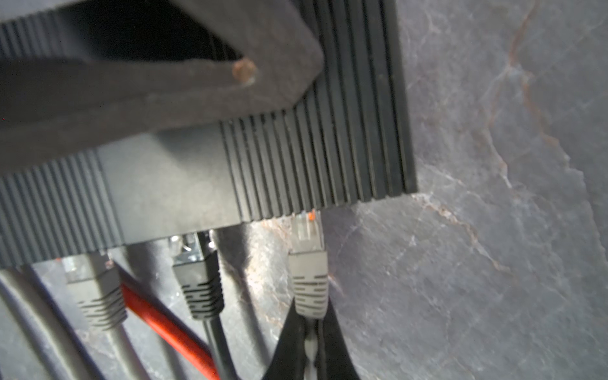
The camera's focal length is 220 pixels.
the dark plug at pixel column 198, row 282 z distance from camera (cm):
8
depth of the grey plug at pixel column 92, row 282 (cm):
8
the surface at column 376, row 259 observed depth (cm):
9
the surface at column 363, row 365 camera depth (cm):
10
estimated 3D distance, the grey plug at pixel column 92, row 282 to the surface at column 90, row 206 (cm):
3
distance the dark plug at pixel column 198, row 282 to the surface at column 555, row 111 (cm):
14
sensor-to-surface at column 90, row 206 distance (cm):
7
